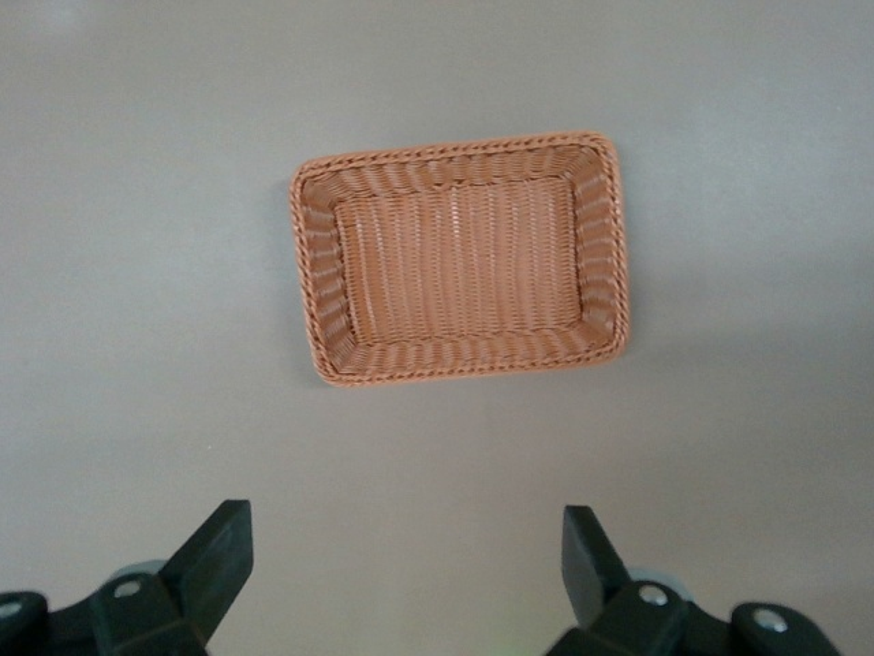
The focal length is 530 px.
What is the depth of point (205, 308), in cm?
63.5
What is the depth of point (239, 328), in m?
0.638
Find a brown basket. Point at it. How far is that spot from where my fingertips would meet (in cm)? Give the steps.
Where the fingertips would meet: pixel (408, 534), depth ≈ 16.4 cm
Brown basket: pixel (454, 258), depth ≈ 61.7 cm
Ahead = object depth - fingertip depth = 61.7 - 16.4 = 45.3 cm
Right of the fingertips ≈ 2.5 cm
Down from the fingertips ≈ -14.9 cm
Straight-line distance = √(ahead² + right² + down²) = √(45.3² + 2.5² + (-14.9)²) = 47.8 cm
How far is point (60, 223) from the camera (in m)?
0.624
